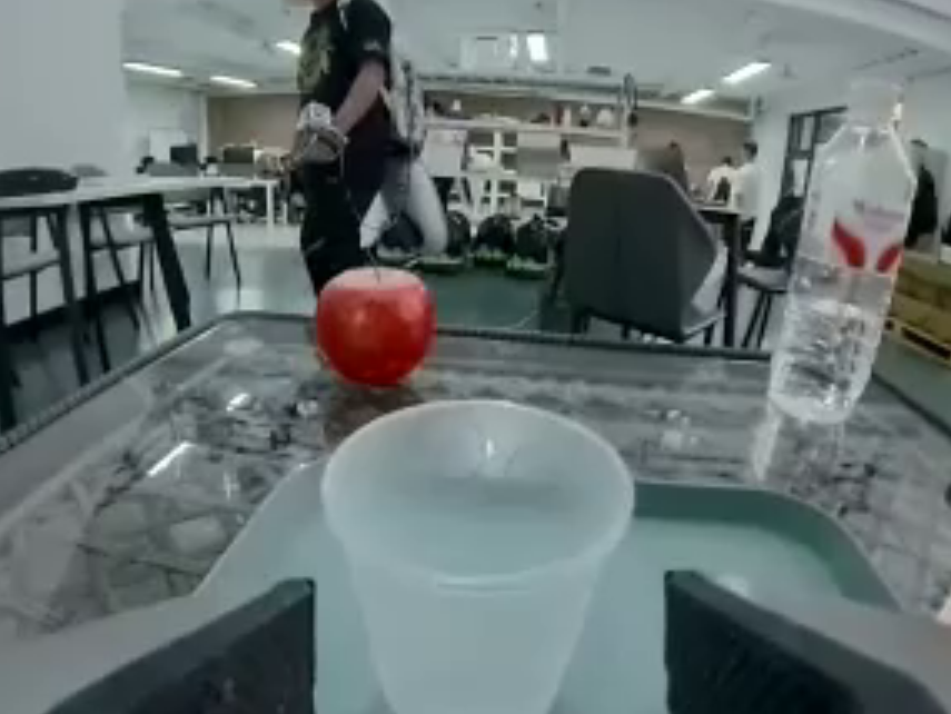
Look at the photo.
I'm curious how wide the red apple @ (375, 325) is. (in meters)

~0.074 meters

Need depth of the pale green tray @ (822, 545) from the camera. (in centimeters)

~19.0 centimeters

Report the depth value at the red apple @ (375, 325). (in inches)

~11.9 inches

